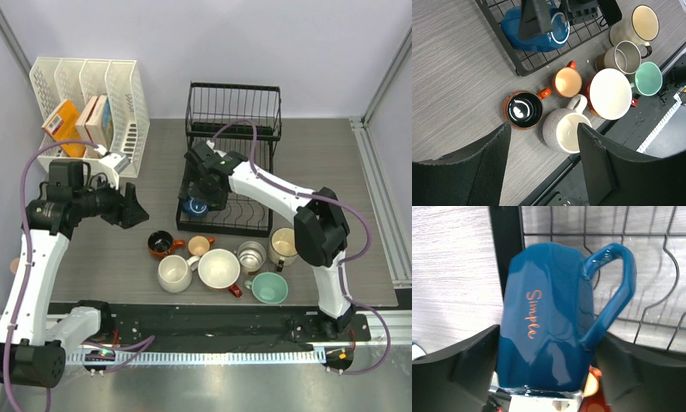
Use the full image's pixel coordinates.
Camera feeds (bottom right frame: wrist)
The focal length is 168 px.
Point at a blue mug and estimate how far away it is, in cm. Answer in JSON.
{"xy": [549, 334], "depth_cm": 9.4}
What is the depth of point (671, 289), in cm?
17.4
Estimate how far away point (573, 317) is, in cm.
9.8
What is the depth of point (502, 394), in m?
0.434
